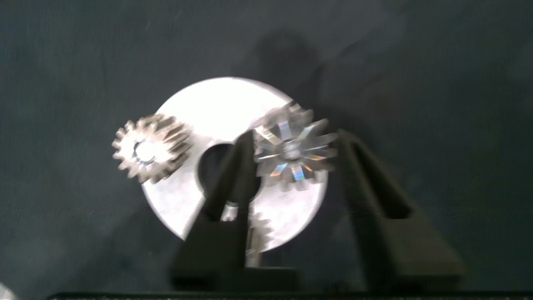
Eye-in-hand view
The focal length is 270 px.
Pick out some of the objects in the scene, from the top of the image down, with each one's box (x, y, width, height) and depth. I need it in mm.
- white round disc: [142, 78, 185, 173], 187 mm
- metal gear: [255, 104, 81, 84], 130 mm
- metal gear: [112, 114, 80, 69], 173 mm
- metal gear: [221, 202, 51, 56], 211 mm

